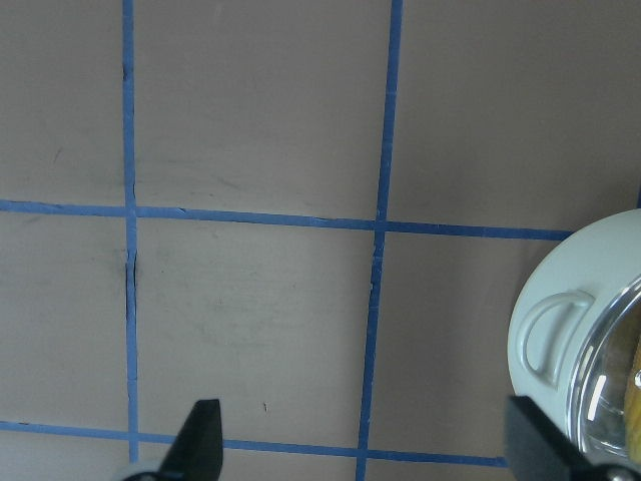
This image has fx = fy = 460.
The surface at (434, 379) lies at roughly 46.6 cm from the camera.
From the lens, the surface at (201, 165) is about 44.2 cm away.
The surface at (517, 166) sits 42.9 cm from the camera.
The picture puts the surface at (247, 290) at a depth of 45.9 cm.
